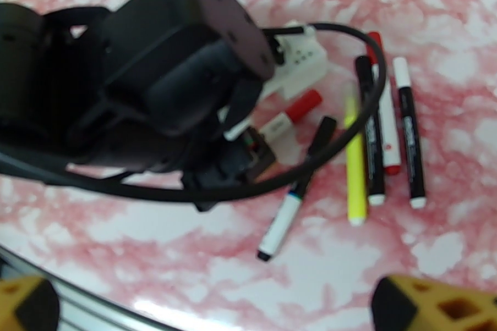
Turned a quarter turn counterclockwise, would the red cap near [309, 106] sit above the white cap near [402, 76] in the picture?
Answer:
no
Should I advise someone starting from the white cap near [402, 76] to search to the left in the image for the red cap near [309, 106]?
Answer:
yes
